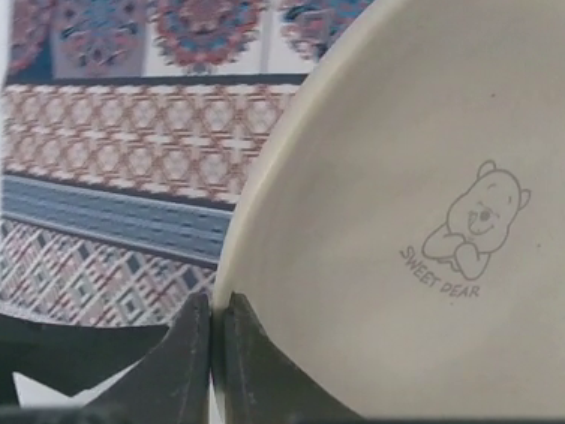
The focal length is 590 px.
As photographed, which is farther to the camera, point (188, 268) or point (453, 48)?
point (188, 268)

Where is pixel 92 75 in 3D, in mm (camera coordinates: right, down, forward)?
(-164, -118, 494)

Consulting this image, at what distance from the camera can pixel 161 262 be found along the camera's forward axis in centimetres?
45.4

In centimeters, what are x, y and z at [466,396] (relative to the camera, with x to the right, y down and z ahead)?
(6.4, 6.5, 20.8)

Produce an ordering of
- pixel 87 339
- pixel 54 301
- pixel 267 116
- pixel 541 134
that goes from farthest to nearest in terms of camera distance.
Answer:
pixel 54 301
pixel 267 116
pixel 87 339
pixel 541 134

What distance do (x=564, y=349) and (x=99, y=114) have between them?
398 mm

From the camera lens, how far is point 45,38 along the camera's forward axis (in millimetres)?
527

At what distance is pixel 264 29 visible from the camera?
1.320 feet

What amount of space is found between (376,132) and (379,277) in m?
0.049

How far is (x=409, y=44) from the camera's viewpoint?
5.62 inches

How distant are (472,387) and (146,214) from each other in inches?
12.37

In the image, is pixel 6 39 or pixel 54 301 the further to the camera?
pixel 6 39

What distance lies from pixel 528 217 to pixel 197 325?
0.127 meters

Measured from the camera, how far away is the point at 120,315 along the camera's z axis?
1.567ft

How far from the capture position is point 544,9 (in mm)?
158

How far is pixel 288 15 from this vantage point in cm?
39.3

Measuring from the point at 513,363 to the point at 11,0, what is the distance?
0.554 metres

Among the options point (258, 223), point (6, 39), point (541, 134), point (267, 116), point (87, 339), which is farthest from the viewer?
point (6, 39)

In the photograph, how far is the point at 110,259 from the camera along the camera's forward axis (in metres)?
0.484

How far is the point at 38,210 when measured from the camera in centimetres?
53.5

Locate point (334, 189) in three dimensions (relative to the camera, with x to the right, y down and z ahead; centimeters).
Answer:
(1.3, -0.6, 15.8)

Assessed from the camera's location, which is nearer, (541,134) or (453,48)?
(453,48)

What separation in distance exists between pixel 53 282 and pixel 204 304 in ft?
1.451
